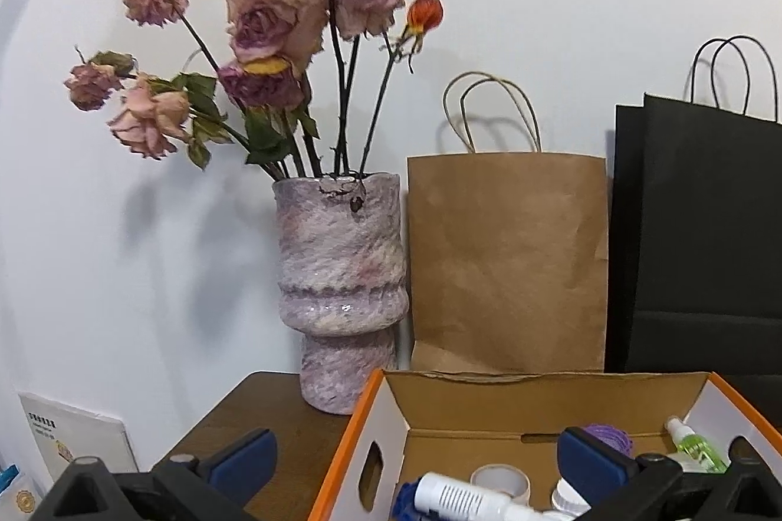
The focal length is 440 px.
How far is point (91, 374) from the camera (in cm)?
65.8
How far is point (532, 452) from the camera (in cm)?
38.1
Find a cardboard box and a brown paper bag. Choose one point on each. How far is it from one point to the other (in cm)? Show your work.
Cardboard box: at (412, 425), depth ≈ 40.9 cm
Brown paper bag: at (507, 236), depth ≈ 41.8 cm
Offset across the image ≈ 20.3 cm
Depth offset = 41.8 − 40.9 = 0.9 cm
Straight-line distance = √(offset across the image² + depth offset²) = √(20.3² + 0.9²) = 20.3 cm
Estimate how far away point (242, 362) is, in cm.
58.7
